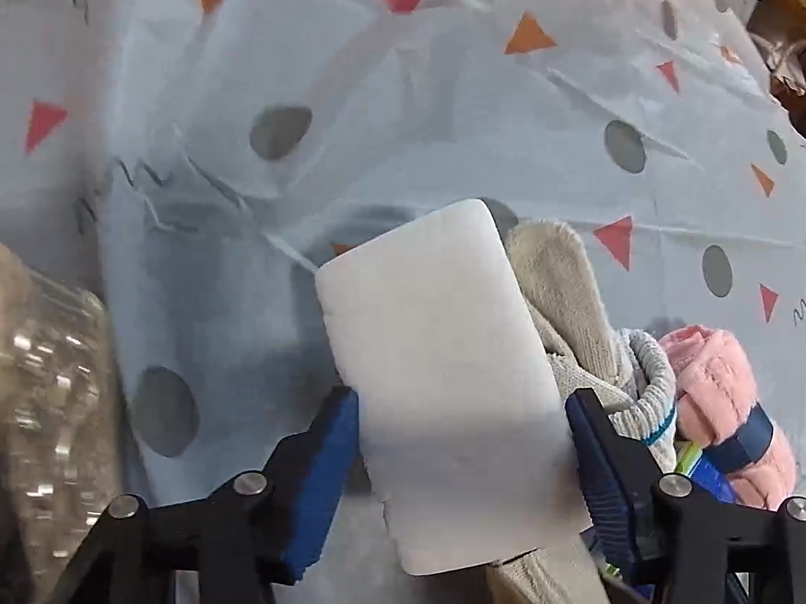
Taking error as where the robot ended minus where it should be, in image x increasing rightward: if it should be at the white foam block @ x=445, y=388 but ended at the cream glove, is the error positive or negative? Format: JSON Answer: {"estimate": "positive"}
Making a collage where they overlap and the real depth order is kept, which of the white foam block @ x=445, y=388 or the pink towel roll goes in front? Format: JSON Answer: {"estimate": "the white foam block"}
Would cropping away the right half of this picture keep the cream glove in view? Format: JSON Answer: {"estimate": "no"}
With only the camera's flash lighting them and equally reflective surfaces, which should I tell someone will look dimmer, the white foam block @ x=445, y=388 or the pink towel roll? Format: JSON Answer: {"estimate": "the pink towel roll"}
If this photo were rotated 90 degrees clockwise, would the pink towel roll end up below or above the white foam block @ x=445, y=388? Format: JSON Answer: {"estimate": "below"}
